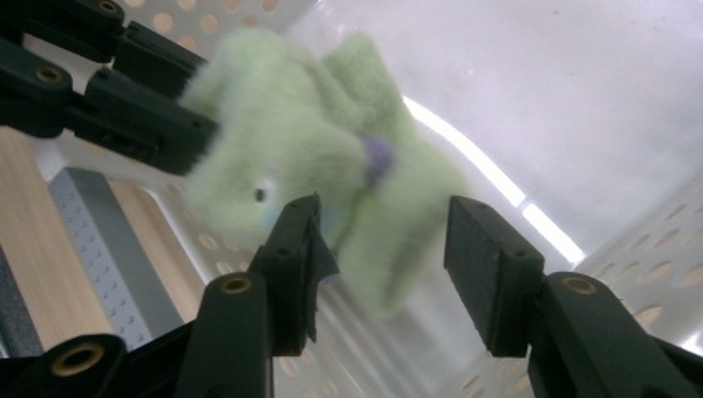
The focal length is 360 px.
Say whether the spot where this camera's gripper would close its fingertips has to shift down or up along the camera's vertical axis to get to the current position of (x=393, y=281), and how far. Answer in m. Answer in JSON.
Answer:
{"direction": "down", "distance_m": 0.022}

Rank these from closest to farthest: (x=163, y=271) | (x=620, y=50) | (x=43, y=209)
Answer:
(x=620, y=50) → (x=163, y=271) → (x=43, y=209)

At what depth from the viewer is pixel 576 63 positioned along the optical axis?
16.0 centimetres

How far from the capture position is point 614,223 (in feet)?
0.471

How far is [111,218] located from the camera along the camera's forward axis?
0.392ft

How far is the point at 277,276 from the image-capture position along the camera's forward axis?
6.8 centimetres

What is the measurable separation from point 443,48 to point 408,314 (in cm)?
12.9

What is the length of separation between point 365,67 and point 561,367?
0.098 m

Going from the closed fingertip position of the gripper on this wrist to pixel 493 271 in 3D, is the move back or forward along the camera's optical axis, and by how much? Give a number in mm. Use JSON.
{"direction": "back", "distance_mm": 41}

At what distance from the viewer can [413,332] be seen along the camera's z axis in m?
0.156

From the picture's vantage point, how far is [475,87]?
17.1 cm

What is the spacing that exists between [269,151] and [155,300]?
57mm

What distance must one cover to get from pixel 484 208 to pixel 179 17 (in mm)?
162

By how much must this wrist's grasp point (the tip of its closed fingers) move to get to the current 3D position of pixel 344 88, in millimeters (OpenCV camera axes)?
(-11, -43, 8)

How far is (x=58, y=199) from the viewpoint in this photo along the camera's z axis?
0.117m

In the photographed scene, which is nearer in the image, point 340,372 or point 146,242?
point 340,372

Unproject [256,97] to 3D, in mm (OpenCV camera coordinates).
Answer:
(-30, -32, 113)

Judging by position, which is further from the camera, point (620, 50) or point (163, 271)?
point (163, 271)

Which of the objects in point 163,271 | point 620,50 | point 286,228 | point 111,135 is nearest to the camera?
point 286,228

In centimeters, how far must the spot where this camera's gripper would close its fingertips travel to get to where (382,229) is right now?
1.8

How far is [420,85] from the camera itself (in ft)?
0.585

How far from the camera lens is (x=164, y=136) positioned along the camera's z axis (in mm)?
96

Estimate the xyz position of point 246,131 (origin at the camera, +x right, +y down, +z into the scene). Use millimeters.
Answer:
(-33, -21, 113)

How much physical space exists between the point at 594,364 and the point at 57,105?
12.6 centimetres

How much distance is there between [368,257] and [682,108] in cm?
14.1

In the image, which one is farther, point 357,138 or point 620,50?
point 620,50

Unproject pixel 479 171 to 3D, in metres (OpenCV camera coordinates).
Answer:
(0.058, -0.012, 0.162)
